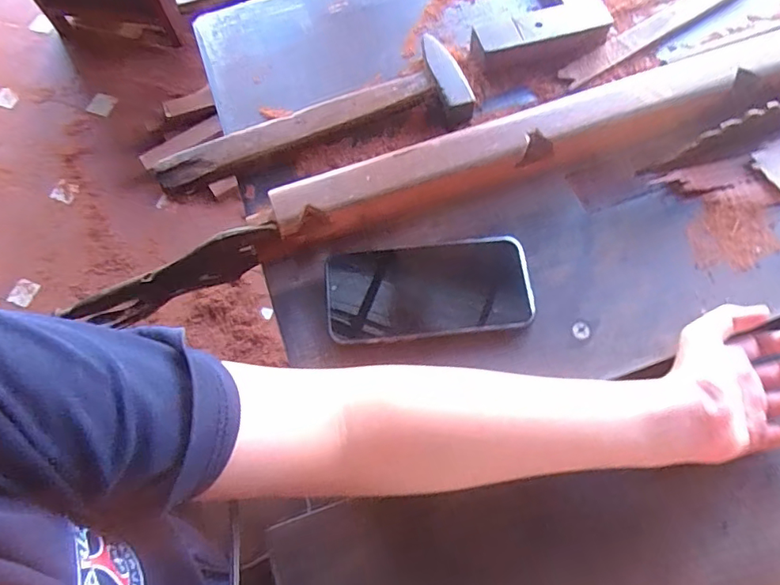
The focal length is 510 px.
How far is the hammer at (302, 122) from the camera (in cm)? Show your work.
Opposite edges: (168, 191), (452, 57)
True size parallel to the image plane ≈ 29.1 cm
Size in pixels = √((452 − 168)² + (191 − 57)²) = 314 px
Depth = focal length × true size / size in pixels = 510 × 29.1 / 314 = 47.3 cm
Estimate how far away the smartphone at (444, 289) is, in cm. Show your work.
Opposite edges: (326, 303), (530, 281)
True size parallel to the image plane ≈ 16.3 cm
Size in pixels = √((530 − 326)² + (303 − 281)²) = 205 px
Depth = focal length × true size / size in pixels = 510 × 16.3 / 205 = 40.6 cm
